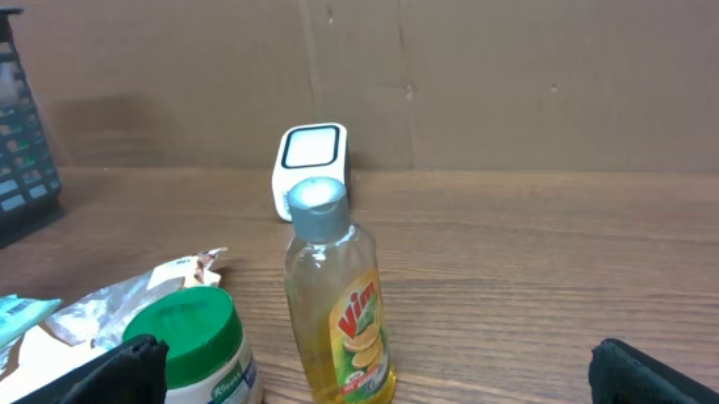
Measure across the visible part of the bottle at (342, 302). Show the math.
Real size ≈ 5.0 cm
Opposite edges: (291, 311), (379, 296)
Size in the image = sqrt((379 - 291)^2 + (311 - 296)^2) = 89 px
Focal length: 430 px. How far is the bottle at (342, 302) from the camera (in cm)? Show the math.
Distance = focal length * real size / size in the image = 430 * 5.0 / 89 = 24.2 cm
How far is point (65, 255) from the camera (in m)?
0.523
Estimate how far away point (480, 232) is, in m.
0.471
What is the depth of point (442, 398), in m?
0.287
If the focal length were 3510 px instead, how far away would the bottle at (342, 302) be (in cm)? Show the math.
Distance = focal length * real size / size in the image = 3510 * 5.0 / 89 = 197.2 cm
